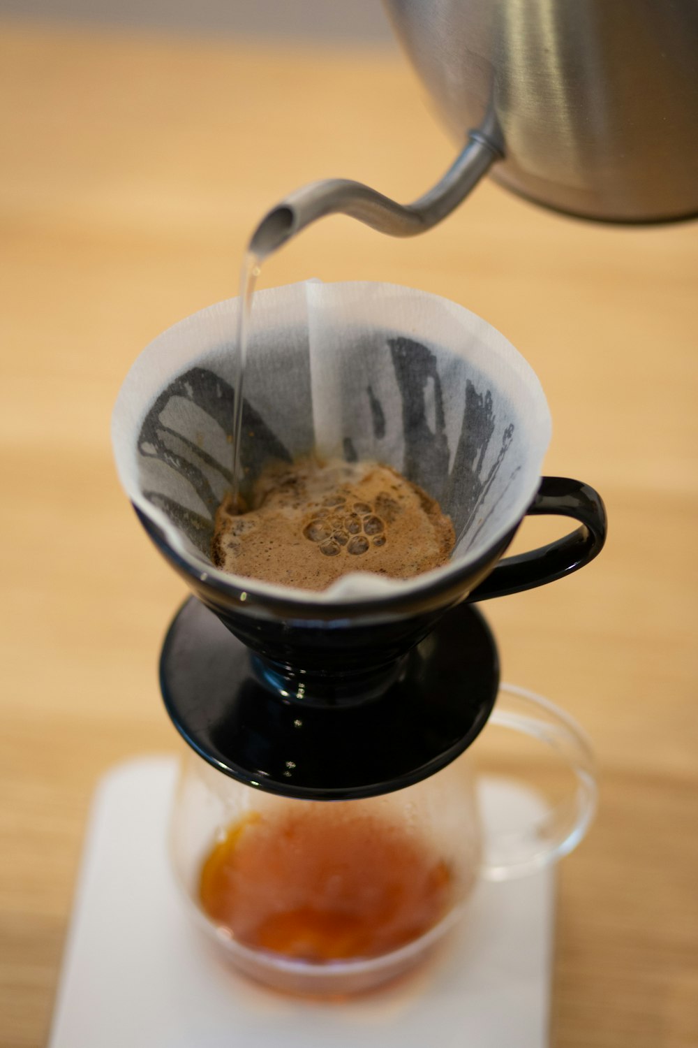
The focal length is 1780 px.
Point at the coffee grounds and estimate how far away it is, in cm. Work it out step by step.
Position in the image: (331, 526)
Endpoints: (216, 530), (450, 520)
Apparent span = sqrt((450 - 216)^2 + (530 - 520)^2) = 234 px
Actual span ≈ 6.7 cm
Distance from the camera = focal length * actual span / apparent span = 1780 * 6.7 / 234 = 51.0 cm
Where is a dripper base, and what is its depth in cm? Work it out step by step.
Position in the image: (330, 733)
Endpoints: (169, 712), (490, 712)
Apparent span = 490 - 169 = 321 px
Actual span ≈ 9.4 cm
Distance from the camera = focal length * actual span / apparent span = 1780 * 9.4 / 321 = 52.1 cm
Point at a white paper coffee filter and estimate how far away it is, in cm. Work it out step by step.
Position in the image: (335, 406)
Endpoints: (115, 413), (548, 413)
Apparent span = 548 - 115 = 433 px
Actual span ≈ 12.2 cm
Distance from the camera = focal length * actual span / apparent span = 1780 * 12.2 / 433 = 50.2 cm
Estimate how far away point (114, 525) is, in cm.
77.6
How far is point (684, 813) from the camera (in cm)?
67.9
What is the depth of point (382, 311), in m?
0.505
